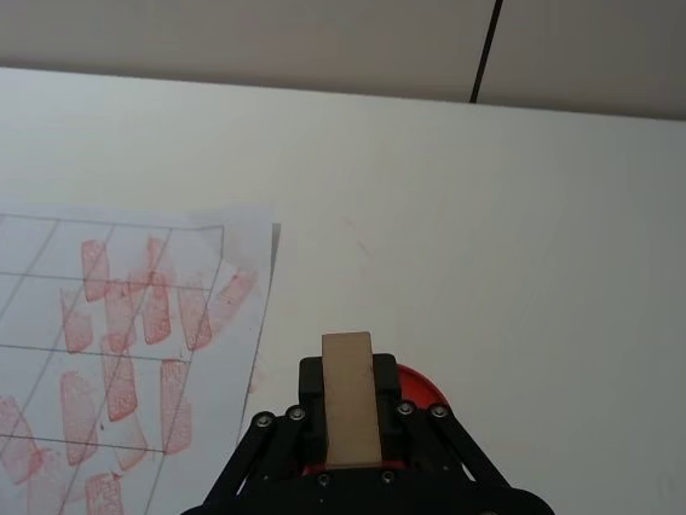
Assess if point [410, 97] is at a larger distance from the camera than point [344, 346]. Answer yes or no. Yes.
Assess if point [610, 36] is at a larger distance from the camera than point [51, 495]. Answer yes or no. Yes.
Assess if point [564, 349] is at a larger distance from the camera than point [301, 366]. Answer yes or no. Yes.
Tell me how far it is between point [344, 346] and point [410, 412]. approx 0.033 meters
